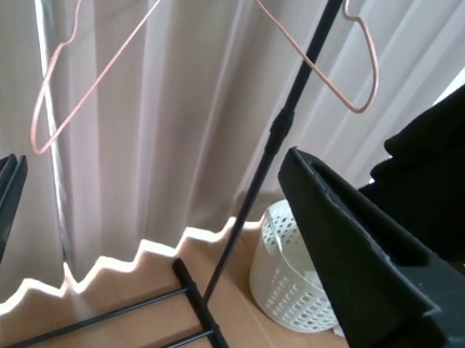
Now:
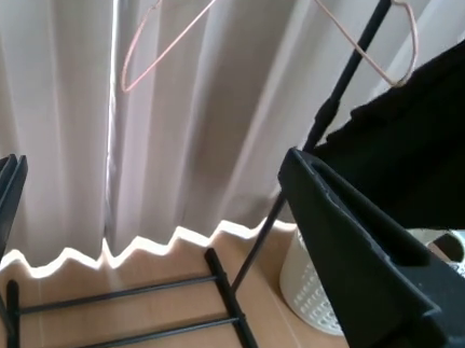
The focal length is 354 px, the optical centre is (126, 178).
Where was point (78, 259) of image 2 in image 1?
[39, 289]
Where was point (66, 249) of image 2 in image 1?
[25, 280]
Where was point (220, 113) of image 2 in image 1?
[172, 124]
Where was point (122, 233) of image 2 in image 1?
[82, 255]
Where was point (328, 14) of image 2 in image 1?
[272, 15]
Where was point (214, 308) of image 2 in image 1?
[187, 323]
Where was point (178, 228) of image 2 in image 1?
[143, 242]
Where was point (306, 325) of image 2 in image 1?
[281, 328]
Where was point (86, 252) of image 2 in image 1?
[48, 281]
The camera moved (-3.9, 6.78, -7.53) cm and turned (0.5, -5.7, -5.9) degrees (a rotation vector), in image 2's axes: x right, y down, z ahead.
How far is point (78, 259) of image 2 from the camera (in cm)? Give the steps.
In image 1: (39, 289)
Lens distortion: small
Without the rotation = (39, 289) rotated by (-0.5, 5.7, 5.9) degrees = (65, 282)
Disparity in y = 282 - 259 = 23 px
Pixels from centre = 282 - 178 = 104 px
Depth = (focal length * move down - pixels from centre * move ahead) / disparity = (354 * 6.78 - 104 * (-7.53)) / 23 = (2400.12 - (-783.12)) / 23 = 3183.24 / 23 = 138.4 cm
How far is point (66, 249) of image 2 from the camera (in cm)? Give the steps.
In image 1: (25, 280)
Lens distortion: small
Without the rotation = (25, 280) rotated by (-0.5, 5.7, 5.9) degrees = (52, 272)
Disparity in y = 272 - 249 = 23 px
Pixels from centre = 272 - 178 = 94 px
Depth = (focal length * move down - pixels from centre * move ahead) / disparity = (354 * 6.78 - 94 * (-7.53)) / 23 = (2400.12 - (-707.82)) / 23 = 3107.94 / 23 = 135.1 cm
